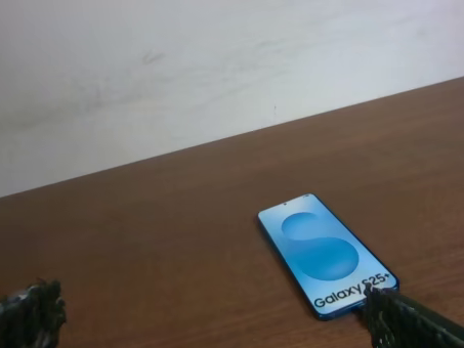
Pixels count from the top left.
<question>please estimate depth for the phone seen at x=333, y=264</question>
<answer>30.1cm or so.</answer>
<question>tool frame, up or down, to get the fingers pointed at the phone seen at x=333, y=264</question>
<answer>You'd move down.</answer>
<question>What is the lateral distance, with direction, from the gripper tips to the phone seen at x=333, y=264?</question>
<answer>Probably 10.3cm right.</answer>
